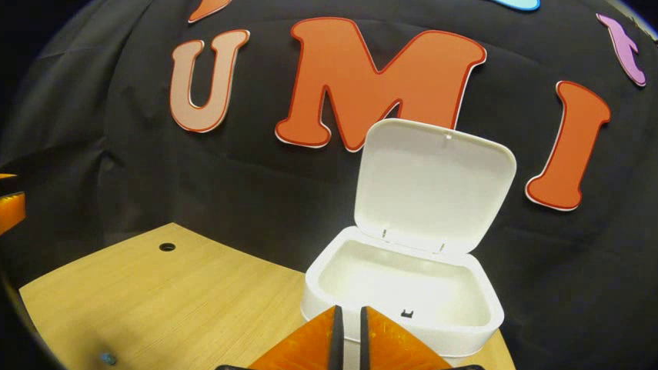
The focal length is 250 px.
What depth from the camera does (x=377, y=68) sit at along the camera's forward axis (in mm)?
386

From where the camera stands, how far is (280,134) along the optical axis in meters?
0.491

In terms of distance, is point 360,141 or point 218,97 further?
point 218,97

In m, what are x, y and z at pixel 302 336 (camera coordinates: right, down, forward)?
(-0.015, 0.086, 0.101)

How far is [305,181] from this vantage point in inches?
20.35

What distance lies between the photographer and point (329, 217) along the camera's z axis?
526 millimetres

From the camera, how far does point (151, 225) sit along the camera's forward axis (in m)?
0.702

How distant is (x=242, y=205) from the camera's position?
0.603 m

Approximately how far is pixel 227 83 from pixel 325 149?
0.298m

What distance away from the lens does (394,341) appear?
94mm

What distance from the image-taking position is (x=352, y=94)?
0.418 metres

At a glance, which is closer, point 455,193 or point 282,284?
point 455,193

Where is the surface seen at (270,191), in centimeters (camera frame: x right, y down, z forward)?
(-13.6, 1.5, 55.7)

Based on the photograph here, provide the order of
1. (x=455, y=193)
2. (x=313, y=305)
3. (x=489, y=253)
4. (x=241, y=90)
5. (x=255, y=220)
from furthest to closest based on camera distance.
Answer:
1. (x=255, y=220)
2. (x=241, y=90)
3. (x=489, y=253)
4. (x=455, y=193)
5. (x=313, y=305)

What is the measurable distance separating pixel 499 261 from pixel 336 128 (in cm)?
46.9

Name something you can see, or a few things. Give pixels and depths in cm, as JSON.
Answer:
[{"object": "lid", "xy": [434, 181], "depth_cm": 30.5}]

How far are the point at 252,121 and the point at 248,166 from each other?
0.389 feet

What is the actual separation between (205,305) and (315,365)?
18.86 inches
